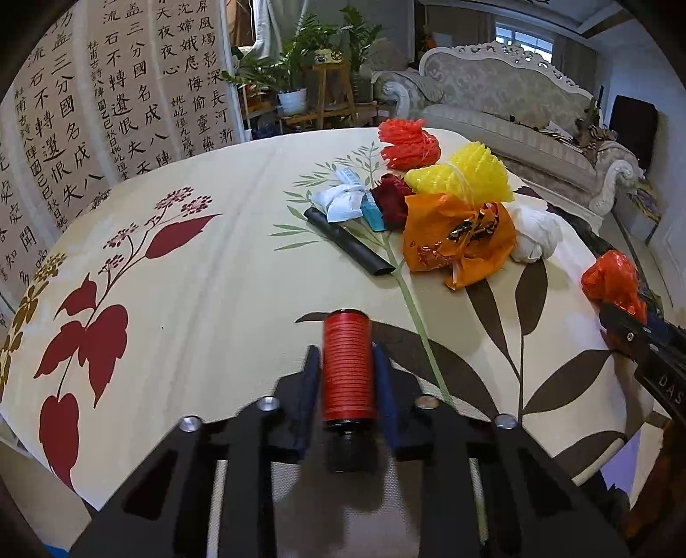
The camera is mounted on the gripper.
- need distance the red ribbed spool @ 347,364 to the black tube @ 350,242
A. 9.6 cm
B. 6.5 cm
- A
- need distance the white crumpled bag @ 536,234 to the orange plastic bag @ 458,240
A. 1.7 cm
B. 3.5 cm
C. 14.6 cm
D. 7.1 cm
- D
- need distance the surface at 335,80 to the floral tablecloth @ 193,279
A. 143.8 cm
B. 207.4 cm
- A
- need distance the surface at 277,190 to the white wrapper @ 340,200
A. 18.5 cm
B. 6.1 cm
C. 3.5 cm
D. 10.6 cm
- D
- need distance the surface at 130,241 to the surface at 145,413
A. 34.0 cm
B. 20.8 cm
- B
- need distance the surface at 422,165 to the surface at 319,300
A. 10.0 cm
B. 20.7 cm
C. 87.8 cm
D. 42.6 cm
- B
